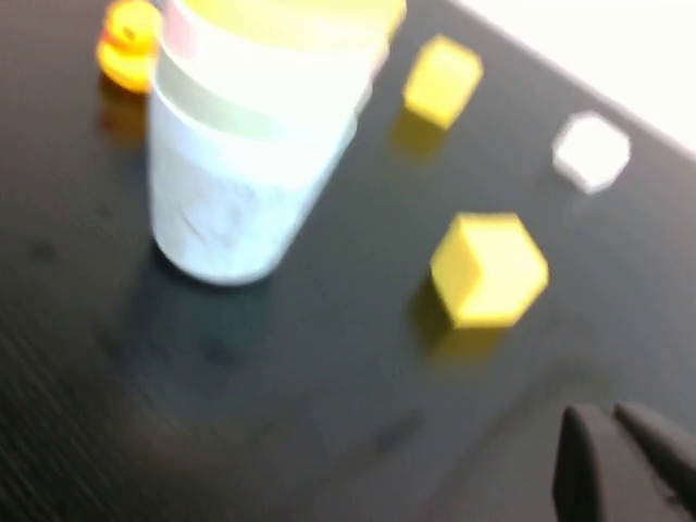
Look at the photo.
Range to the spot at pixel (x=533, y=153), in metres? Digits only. 0.402
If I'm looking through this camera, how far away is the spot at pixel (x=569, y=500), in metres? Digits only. 0.107
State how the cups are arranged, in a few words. Stacked inside one another
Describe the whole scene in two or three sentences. A stack of pale cups with a yellow one on top stands on a dark, shiny surface, with a yellow rubber duck behind it to the left. Two yellow blocks and a smaller white object sit to the right of the cups. Dark gripper fingers show at the lower right, and the picture is blurry.
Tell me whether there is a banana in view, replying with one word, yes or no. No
